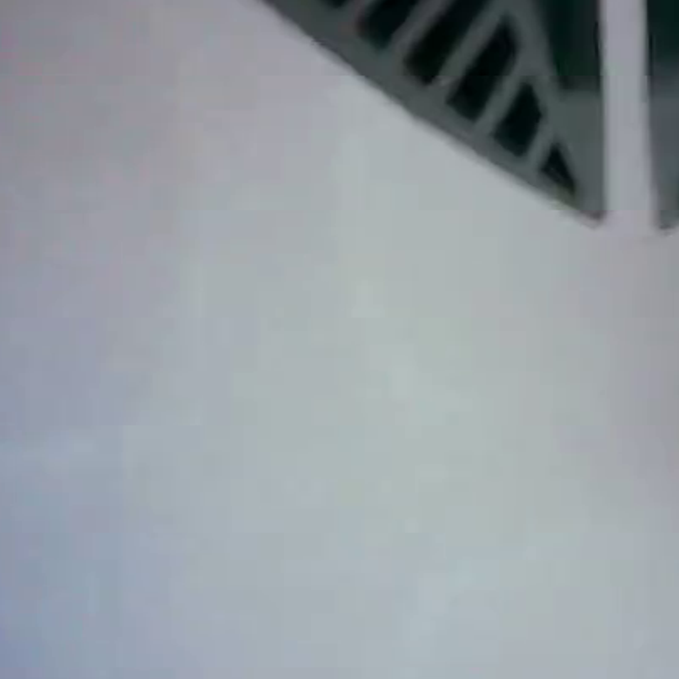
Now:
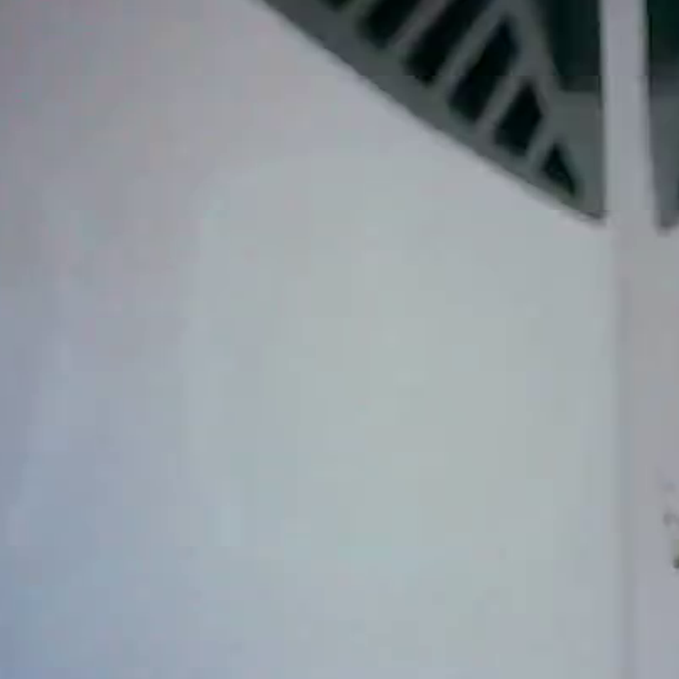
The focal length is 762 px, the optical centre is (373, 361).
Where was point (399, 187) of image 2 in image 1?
[324, 190]
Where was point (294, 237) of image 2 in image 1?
[206, 252]
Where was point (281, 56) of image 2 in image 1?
[181, 40]
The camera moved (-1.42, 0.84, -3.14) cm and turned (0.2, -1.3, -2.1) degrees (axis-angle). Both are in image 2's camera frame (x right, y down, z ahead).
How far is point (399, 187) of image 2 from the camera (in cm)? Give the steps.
Same point in image 1: (324, 190)
Lens distortion: small
Corrected for the turn = (324, 190) rotated by (-0.2, 1.3, 2.1) degrees = (348, 192)
Shift in x = 348 - 399 = -51 px
Pixels from centre = 348 - 373 = -25 px
Depth = (focal length · move right - pixels from centre · move ahead) / shift = (762 · (-1.42) - (-25) · (-3.14)) / (-51) = (-1082.04 - 78.5) / (-51) = -1160.54 / (-51) = 22.8 cm
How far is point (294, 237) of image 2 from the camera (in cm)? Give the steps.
Same point in image 1: (206, 252)
Lens distortion: small
Corrected for the turn = (206, 252) rotated by (-0.2, 1.3, 2.1) degrees = (228, 250)
Shift in x = 228 - 294 = -66 px
Pixels from centre = 228 - 373 = -145 px
Depth = (focal length · move right - pixels from centre · move ahead) / shift = (762 · (-1.42) - (-145) · (-3.14)) / (-66) = (-1082.04 - 455.3) / (-66) = -1537.34 / (-66) = 23.3 cm
